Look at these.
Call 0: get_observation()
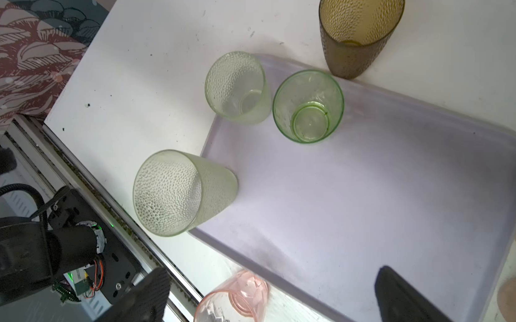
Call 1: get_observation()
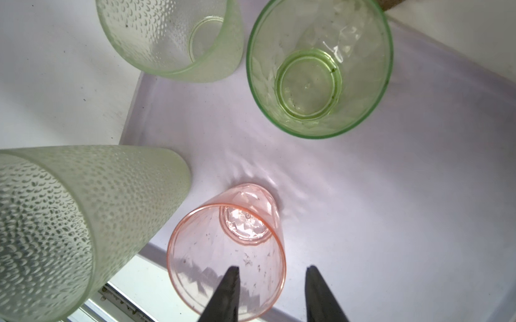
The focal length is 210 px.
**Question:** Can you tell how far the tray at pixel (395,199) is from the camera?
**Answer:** 18.1 cm, roughly.

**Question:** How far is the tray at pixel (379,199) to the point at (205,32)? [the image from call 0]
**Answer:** ~35.6 cm

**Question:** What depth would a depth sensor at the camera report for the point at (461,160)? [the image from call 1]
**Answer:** It's roughly 16.7 cm from the lens.

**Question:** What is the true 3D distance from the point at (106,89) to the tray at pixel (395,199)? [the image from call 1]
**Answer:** Roughly 28.6 cm in a straight line.

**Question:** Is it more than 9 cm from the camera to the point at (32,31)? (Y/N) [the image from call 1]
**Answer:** Y

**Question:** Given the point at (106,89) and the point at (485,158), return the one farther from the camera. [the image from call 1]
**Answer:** That's the point at (106,89).

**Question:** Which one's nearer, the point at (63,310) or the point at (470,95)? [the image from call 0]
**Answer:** the point at (470,95)

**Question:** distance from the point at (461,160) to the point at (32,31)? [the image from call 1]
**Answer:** I'd say 40.5 cm.

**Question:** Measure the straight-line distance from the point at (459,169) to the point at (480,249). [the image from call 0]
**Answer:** Just about 8.5 cm.

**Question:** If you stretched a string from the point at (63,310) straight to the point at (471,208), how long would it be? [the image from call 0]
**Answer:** 62.4 cm

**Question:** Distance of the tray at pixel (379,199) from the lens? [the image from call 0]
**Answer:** Close to 25.6 cm.

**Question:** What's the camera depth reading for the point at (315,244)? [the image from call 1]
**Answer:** Depth: 19.9 cm.

